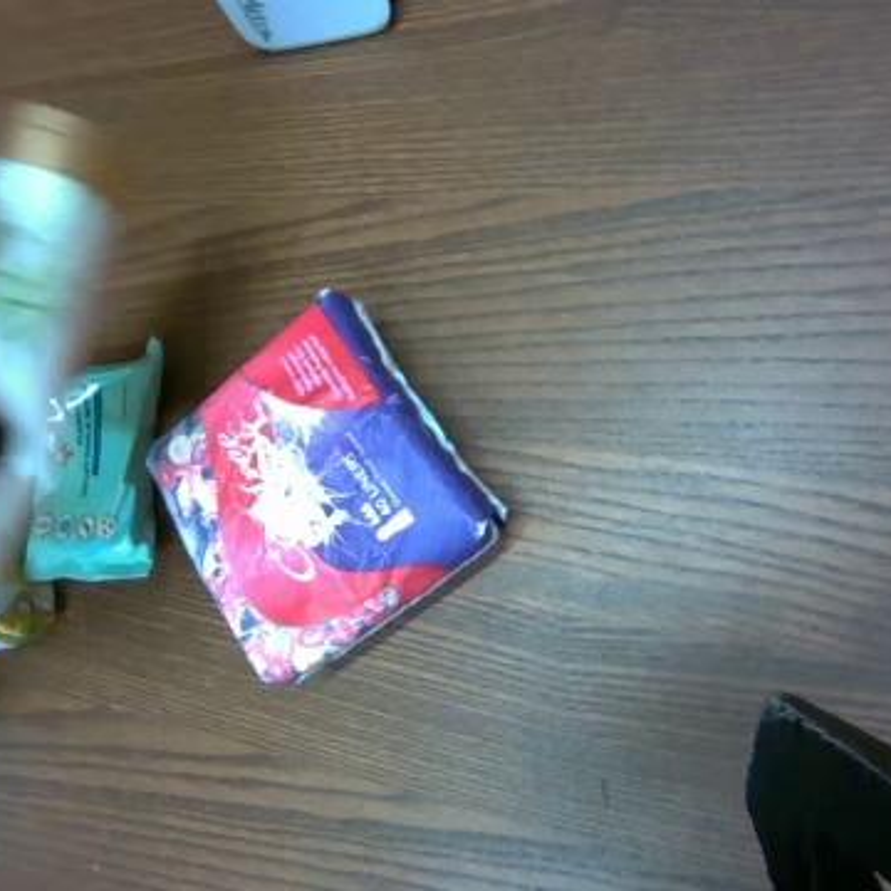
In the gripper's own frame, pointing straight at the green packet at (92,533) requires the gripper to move down.
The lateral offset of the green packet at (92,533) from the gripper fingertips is 14 cm to the left.
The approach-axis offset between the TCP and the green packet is 29 cm.
